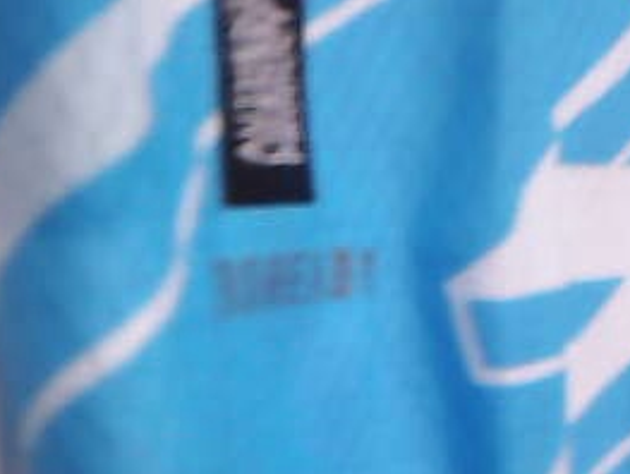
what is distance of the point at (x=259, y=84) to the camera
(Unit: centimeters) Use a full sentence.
Along the camera's viewing axis, the point at (x=259, y=84) is 10.2 centimetres out.

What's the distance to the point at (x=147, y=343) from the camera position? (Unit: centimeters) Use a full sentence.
The distance from the camera to the point at (x=147, y=343) is 8.0 centimetres.

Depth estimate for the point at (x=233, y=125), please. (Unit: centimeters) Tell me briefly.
The point at (x=233, y=125) is at a depth of 9.9 centimetres.

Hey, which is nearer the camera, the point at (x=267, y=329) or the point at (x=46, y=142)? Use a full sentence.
Of the two, the point at (x=267, y=329) and the point at (x=46, y=142), the one nearest the camera is the point at (x=46, y=142).

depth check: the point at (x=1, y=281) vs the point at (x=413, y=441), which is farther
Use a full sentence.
Of the point at (x=1, y=281) and the point at (x=413, y=441), the one with the larger depth is the point at (x=413, y=441).

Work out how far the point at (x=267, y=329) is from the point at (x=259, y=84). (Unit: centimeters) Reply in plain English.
Straight-line distance, the point at (x=267, y=329) to the point at (x=259, y=84): 2.3 centimetres.

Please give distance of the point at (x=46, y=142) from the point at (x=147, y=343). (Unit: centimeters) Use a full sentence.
The straight-line distance between the point at (x=46, y=142) and the point at (x=147, y=343) is 1.6 centimetres.

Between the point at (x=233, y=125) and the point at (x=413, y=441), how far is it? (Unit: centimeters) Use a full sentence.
Between the point at (x=413, y=441) and the point at (x=233, y=125), the distance is 4.4 centimetres.

